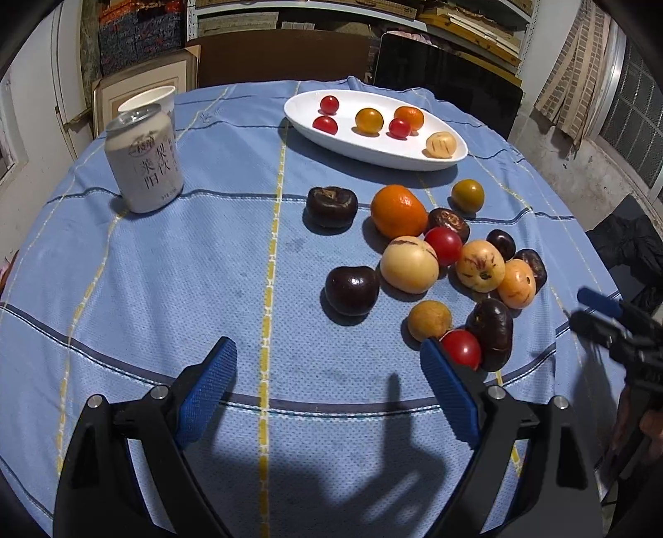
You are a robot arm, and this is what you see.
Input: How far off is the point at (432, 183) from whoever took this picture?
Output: approx. 10.5 in
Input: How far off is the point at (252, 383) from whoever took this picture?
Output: approx. 5.0 in
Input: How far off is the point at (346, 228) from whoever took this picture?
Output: approx. 7.9 in
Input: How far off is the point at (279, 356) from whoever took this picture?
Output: approx. 5.4 in
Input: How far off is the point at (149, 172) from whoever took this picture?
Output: approx. 6.3 in
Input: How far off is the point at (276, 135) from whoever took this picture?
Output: approx. 11.3 in
